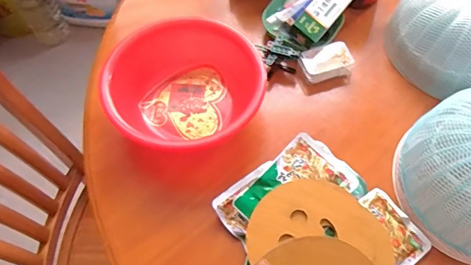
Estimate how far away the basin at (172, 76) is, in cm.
62.2
